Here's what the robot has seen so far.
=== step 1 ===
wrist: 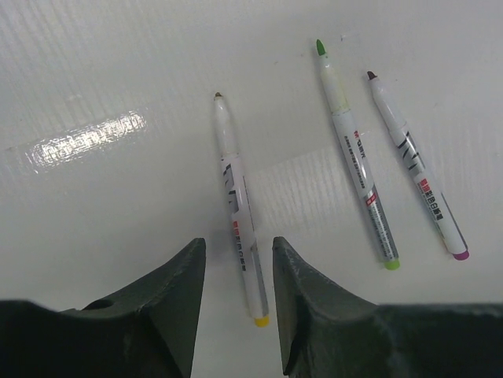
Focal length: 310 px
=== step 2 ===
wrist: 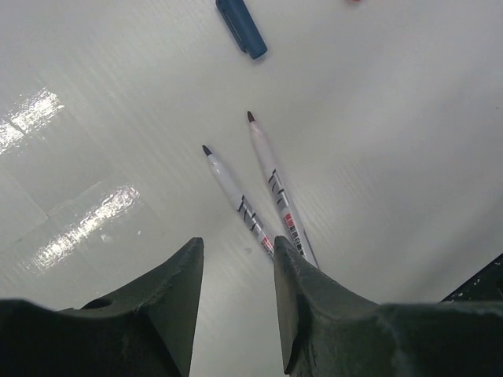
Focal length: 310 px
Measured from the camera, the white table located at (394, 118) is 8 inches away.
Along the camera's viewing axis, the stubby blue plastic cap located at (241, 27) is 7 inches out.
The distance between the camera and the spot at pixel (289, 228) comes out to 8 inches.
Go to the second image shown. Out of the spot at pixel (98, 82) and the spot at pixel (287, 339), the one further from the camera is the spot at pixel (98, 82).
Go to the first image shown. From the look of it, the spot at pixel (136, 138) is 6 inches from the camera.
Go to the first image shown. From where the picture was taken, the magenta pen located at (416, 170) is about 7 inches away.
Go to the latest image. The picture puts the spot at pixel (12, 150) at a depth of 7 inches.
